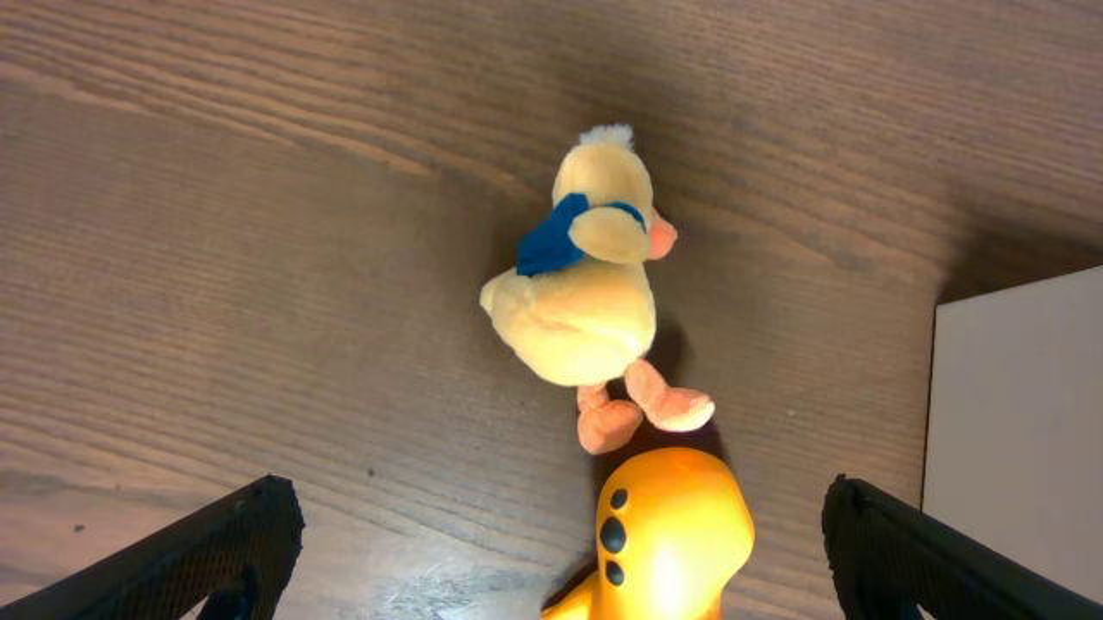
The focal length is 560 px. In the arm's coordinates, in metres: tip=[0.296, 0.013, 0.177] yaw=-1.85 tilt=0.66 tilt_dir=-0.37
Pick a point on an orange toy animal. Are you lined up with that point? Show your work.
Orange toy animal: pixel (669, 538)
Spot straight below the gripper: (527, 452)
Gap right in the picture ~ 0.054 m
Gap up in the picture ~ -0.029 m
Picture right, in the arm's axes = (cos(yaw), sin(yaw)) = (cos(-1.85), sin(-1.85)) = (-0.276, -0.961)
Picture up, in the arm's axes = (-sin(yaw), cos(yaw)) = (0.961, -0.276)
Move = gap right * picture right + gap up * picture up = 0.054 * (-0.276, -0.961) + (-0.029) * (0.961, -0.276) = (-0.043, -0.044) m
New position = tip + move = (0.296, 0.013) + (-0.043, -0.044) = (0.253, -0.031) m
Distance to move = sqrt((-0.043)**2 + (-0.044)**2) = 0.062 m
Lined up (within 0.02 m)? 0.062 >= 0.02, so no
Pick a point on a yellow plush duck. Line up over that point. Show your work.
Yellow plush duck: pixel (578, 293)
Spot straight below the gripper: (527, 452)
Gap right in the picture ~ 0.018 m
Gap up in the picture ~ 0.067 m
Picture right, in the arm's axes = (cos(yaw), sin(yaw)) = (cos(-1.85), sin(-1.85)) = (-0.276, -0.961)
Picture up, in the arm's axes = (-sin(yaw), cos(yaw)) = (0.961, -0.276)
Move = gap right * picture right + gap up * picture up = 0.018 * (-0.276, -0.961) + 0.067 * (0.961, -0.276) = (0.059, -0.036) m
New position = tip + move = (0.296, 0.013) + (0.059, -0.036) = (0.355, -0.023) m
Distance to move = sqrt(0.059**2 + (-0.036)**2) = 0.069 m
Lined up before the move (within 0.02 m)? 0.069 >= 0.02, so no
